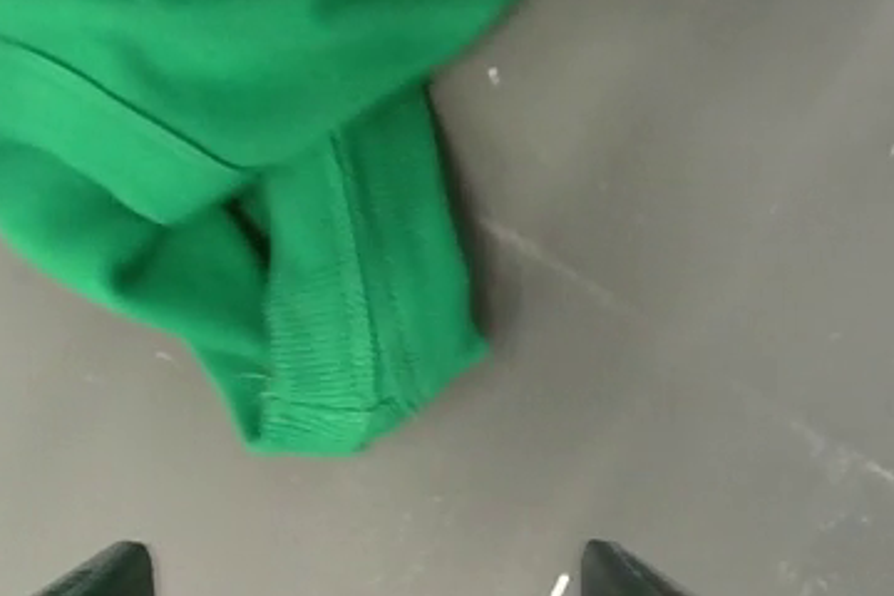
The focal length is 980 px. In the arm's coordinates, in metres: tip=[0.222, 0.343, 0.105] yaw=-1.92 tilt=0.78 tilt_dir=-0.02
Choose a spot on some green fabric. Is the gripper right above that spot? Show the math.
Green fabric: at (177, 31)
Where the gripper would land: (485, 460)
Gap right in the picture ≈ -0.055 m
Gap up in the picture ≈ 0.093 m
Picture right, in the arm's axes = (cos(yaw), sin(yaw)) = (cos(-1.92), sin(-1.92)) = (-0.342, -0.940)
Picture up, in the arm's axes = (-sin(yaw), cos(yaw)) = (0.940, -0.342)
Move = gap right × picture right + gap up × picture up = -0.055 × (-0.342, -0.940) + 0.093 × (0.940, -0.342) = (0.106, 0.020) m
New position = tip + move = (0.222, 0.343) + (0.106, 0.020) = (0.328, 0.363) m
Distance to move = √(0.106² + 0.020²) = 0.108 m
Lined up (within 0.02 m)? 0.108 ≥ 0.02, so no
